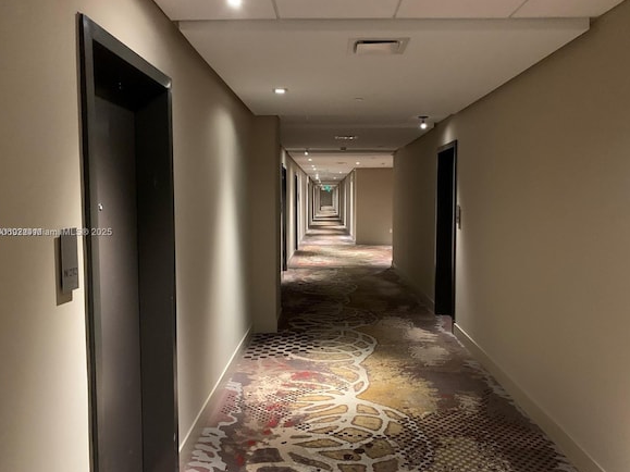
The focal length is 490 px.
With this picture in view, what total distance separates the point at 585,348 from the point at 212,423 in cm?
236

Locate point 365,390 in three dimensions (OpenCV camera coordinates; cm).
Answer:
(40, 122, 383)

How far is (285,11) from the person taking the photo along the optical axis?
2397 millimetres

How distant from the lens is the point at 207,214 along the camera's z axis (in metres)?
3.35

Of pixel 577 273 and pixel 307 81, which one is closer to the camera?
pixel 577 273

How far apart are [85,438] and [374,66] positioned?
2.74 m

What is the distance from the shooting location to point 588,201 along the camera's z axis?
264cm

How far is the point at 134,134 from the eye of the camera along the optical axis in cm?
242

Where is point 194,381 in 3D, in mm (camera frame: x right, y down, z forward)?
(-755, 908, 3051)

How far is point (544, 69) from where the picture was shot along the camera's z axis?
3.17 meters

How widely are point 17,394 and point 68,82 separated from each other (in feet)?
2.98

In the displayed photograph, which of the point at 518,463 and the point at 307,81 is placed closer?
the point at 518,463

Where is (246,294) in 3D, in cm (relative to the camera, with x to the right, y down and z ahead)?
(-71, 60, 504)

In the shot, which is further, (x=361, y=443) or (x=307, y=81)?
(x=307, y=81)

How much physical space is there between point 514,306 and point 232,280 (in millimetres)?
2321

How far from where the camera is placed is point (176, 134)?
2.62 m

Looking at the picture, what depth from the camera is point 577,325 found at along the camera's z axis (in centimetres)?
278

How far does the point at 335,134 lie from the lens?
6.92 meters

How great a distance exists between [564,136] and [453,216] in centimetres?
301

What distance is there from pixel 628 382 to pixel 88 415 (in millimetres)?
2338

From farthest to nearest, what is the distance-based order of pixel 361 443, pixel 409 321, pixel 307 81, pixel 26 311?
1. pixel 409 321
2. pixel 307 81
3. pixel 361 443
4. pixel 26 311

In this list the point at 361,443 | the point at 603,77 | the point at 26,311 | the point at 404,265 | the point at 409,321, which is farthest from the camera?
the point at 404,265

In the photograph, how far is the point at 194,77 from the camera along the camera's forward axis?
300cm
